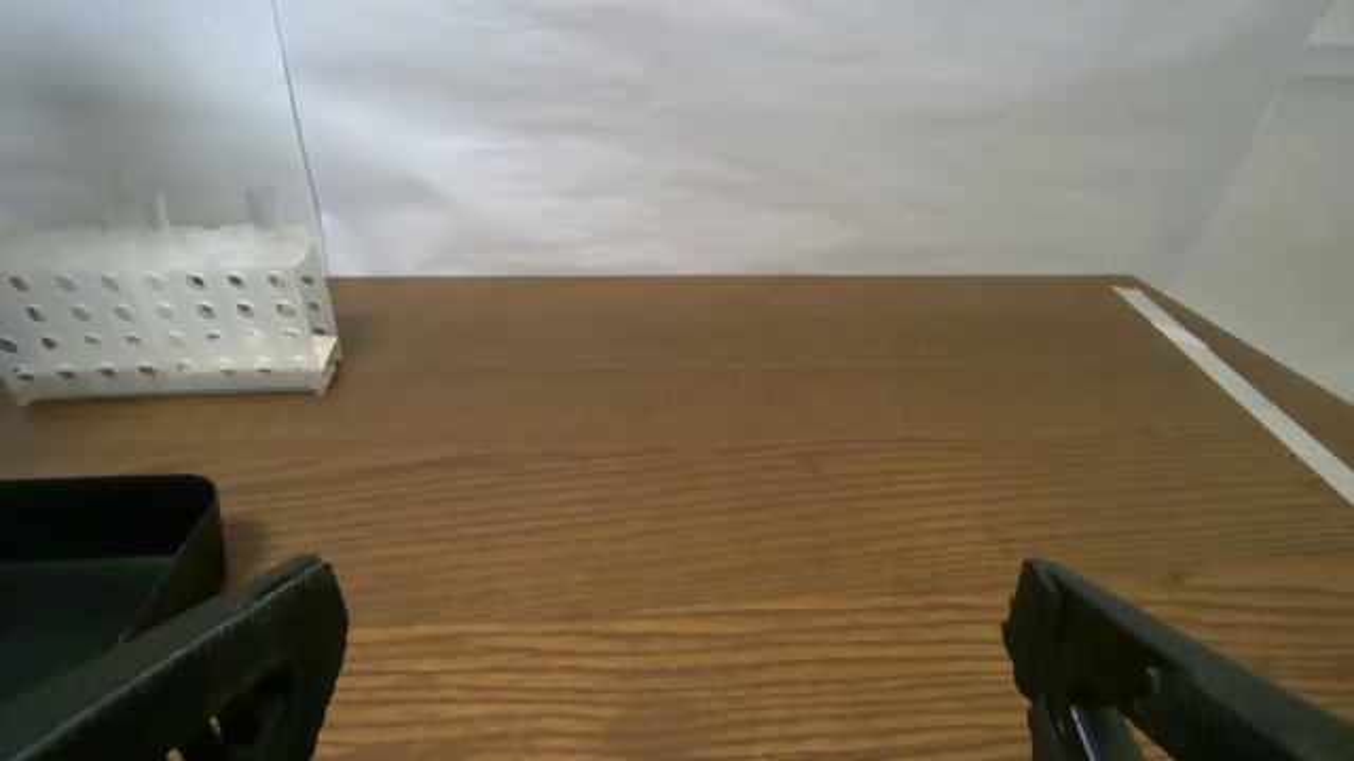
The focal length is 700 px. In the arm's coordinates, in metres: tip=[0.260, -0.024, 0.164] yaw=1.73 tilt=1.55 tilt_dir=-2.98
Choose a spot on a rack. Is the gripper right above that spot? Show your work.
Rack: at (170, 318)
Going straight down, the gripper lands: below the picture
Gap right in the picture ≈ -0.298 m
Gap up in the picture ≈ 0.294 m
Picture right, in the arm's axes = (cos(yaw), sin(yaw)) = (cos(1.73), sin(1.73)) = (-0.159, 0.987)
Picture up, in the arm's axes = (-sin(yaw), cos(yaw)) = (-0.987, -0.159)
Move = gap right × picture right + gap up × picture up = -0.298 × (-0.159, 0.987) + 0.294 × (-0.987, -0.159) = (-0.243, -0.341) m
New position = tip + move = (0.260, -0.024) + (-0.243, -0.341) = (0.017, -0.365) m
Distance to move = √((-0.243)² + (-0.341)²) = 0.419 m
Lined up (within 0.02 m)? 0.419 ≥ 0.02, so no
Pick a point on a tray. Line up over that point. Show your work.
Tray: at (96, 554)
Going straight down, the gripper lands: below the picture
Gap right in the picture ≈ -0.265 m
Gap up in the picture ≈ 0.163 m
Picture right, in the arm's axes = (cos(yaw), sin(yaw)) = (cos(1.73), sin(1.73)) = (-0.159, 0.987)
Picture up, in the arm's axes = (-sin(yaw), cos(yaw)) = (-0.987, -0.159)
Move = gap right × picture right + gap up × picture up = -0.265 × (-0.159, 0.987) + 0.163 × (-0.987, -0.159) = (-0.119, -0.287) m
New position = tip + move = (0.260, -0.024) + (-0.119, -0.287) = (0.141, -0.311) m
Distance to move = √((-0.119)² + (-0.287)²) = 0.311 m
Already lined up (within 0.02 m)? 0.311 ≥ 0.02, so no
